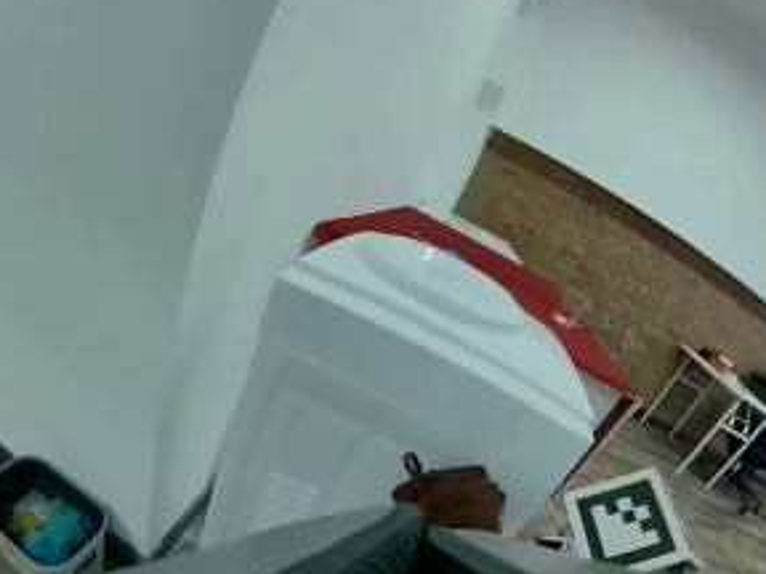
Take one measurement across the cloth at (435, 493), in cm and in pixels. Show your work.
True span ≈ 9.0 cm
Opposite edges: (395, 489), (504, 501)
Span in pixels = sqrt((504 - 395)^2 + (501 - 489)^2) = 110 px
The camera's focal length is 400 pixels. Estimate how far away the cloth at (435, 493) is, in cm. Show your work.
Distance = focal length * true span / span in pixels = 400 * 9.0 / 110 = 32.7 cm
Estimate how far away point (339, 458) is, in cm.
32.6
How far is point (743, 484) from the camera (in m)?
2.844
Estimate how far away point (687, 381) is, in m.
2.923
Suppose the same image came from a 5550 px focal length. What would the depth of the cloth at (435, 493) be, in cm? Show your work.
Distance = focal length * true span / span in pixels = 5550 * 9.0 / 110 = 454.1 cm
